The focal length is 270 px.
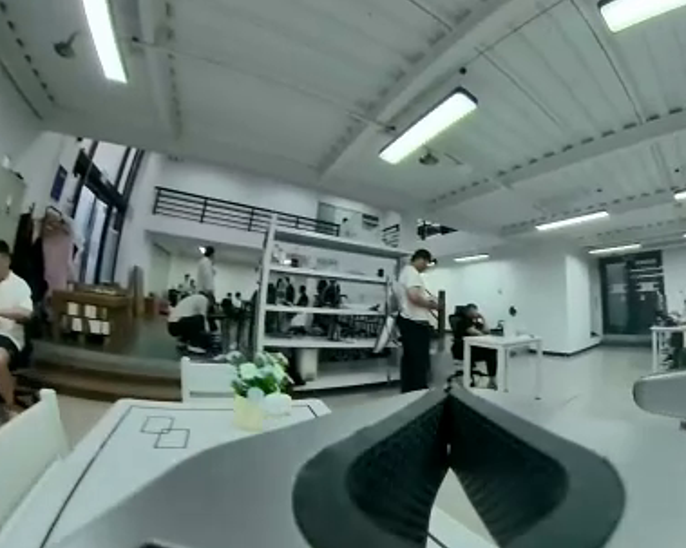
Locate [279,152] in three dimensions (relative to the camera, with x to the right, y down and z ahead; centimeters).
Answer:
(-87.5, -152.4, 347.1)

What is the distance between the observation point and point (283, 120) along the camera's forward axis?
2.745 m

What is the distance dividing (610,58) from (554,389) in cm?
366.6

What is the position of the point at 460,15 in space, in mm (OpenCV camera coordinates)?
(586, -1617, 1165)

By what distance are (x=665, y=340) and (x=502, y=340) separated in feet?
11.095

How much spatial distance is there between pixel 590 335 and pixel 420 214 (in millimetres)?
4663

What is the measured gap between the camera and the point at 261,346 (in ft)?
9.456

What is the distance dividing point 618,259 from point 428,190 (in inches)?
173.75

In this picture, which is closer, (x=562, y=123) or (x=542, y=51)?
(x=542, y=51)

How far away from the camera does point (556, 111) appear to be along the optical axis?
5.401 ft

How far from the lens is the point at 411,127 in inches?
77.63

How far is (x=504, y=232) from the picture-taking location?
15.042 ft

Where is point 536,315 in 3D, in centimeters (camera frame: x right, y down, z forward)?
(380.5, 93.5, 454.1)

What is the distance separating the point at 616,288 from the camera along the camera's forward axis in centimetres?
374.7

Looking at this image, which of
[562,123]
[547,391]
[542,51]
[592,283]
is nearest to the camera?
[542,51]

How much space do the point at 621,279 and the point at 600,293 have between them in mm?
586

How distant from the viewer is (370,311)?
3388 millimetres

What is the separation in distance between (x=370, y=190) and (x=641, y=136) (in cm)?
353.9

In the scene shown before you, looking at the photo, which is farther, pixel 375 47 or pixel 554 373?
pixel 554 373

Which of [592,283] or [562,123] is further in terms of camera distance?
[592,283]

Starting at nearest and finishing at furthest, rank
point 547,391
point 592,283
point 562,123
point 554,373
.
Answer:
point 562,123
point 547,391
point 554,373
point 592,283

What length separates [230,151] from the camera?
11.070 feet

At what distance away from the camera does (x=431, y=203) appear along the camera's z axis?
4220 millimetres
